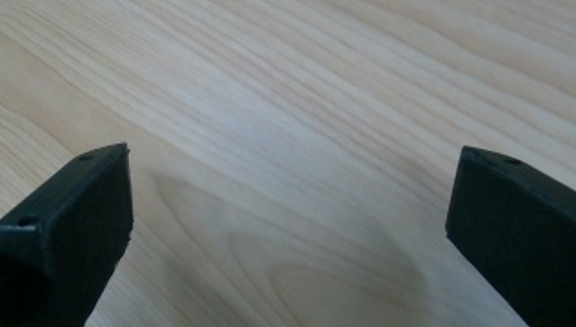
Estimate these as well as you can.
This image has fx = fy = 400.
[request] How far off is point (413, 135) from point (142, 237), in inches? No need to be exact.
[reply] About 4 in
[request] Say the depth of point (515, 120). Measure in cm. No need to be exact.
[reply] About 14 cm
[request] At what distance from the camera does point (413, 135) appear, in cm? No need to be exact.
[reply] About 14 cm
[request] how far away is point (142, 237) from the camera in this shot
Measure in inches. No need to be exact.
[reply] About 5 in
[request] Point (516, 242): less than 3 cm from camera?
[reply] No
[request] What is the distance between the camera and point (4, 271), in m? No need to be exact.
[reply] About 0.06 m
